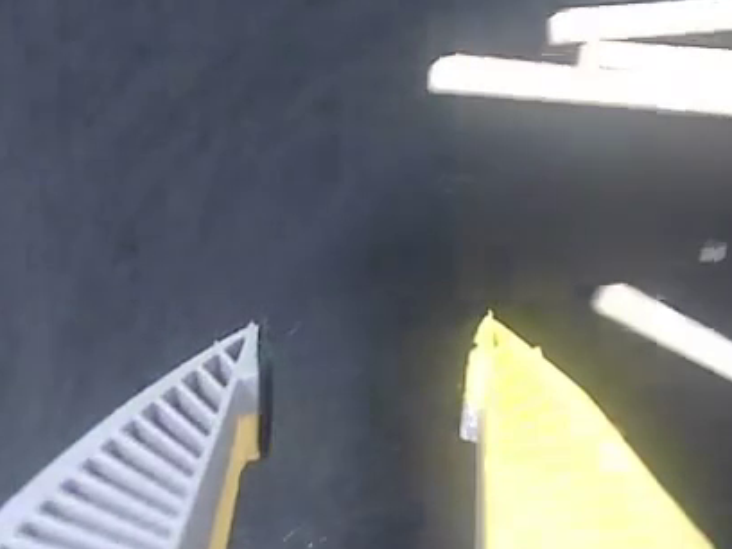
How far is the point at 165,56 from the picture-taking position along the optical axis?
156 millimetres

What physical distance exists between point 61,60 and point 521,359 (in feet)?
0.34

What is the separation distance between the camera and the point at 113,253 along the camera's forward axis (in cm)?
15.9

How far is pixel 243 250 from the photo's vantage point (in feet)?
0.52

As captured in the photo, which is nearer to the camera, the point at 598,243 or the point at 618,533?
the point at 618,533

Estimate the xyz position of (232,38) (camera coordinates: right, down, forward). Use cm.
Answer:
(-2.6, -4.5, 15.5)

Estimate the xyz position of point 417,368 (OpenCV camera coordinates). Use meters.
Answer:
(0.010, 0.018, 0.157)

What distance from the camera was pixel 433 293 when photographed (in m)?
0.16

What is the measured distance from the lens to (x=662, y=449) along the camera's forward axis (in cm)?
15.6

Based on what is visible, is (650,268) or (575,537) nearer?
(575,537)

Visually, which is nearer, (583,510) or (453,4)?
(583,510)

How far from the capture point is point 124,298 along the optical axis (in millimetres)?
160

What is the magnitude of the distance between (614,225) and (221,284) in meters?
0.07

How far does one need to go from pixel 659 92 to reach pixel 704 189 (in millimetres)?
20

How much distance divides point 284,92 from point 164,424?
7.4cm

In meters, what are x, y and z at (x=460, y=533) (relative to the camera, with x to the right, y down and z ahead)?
(0.018, 0.049, 0.159)

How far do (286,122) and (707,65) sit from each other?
0.08 meters

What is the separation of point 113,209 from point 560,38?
0.300 feet

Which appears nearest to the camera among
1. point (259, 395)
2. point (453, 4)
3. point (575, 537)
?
point (575, 537)

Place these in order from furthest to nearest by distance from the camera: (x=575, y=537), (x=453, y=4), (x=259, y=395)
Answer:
(x=453, y=4) → (x=259, y=395) → (x=575, y=537)

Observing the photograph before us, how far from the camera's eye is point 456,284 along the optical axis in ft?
0.51

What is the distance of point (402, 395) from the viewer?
15.8 cm

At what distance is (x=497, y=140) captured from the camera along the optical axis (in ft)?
0.50
